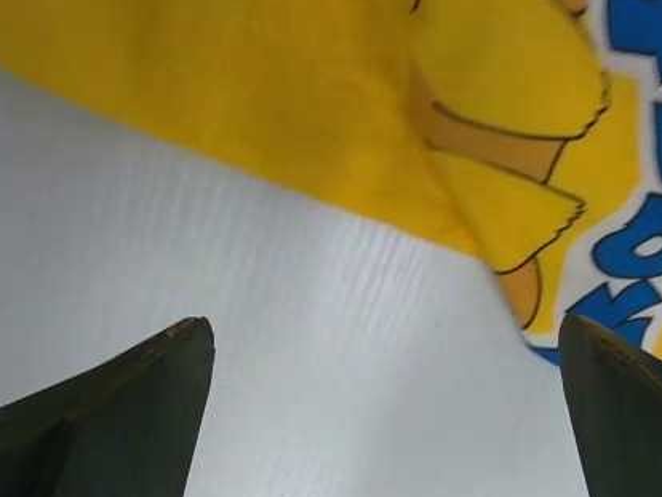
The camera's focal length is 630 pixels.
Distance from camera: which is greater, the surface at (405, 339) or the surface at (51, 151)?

The surface at (405, 339).

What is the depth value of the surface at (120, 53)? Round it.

18 cm.

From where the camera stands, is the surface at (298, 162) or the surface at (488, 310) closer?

The surface at (298, 162).

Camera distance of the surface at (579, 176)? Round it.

21 cm.

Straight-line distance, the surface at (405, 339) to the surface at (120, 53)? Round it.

14 cm.

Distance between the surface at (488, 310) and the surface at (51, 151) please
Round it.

16 cm.

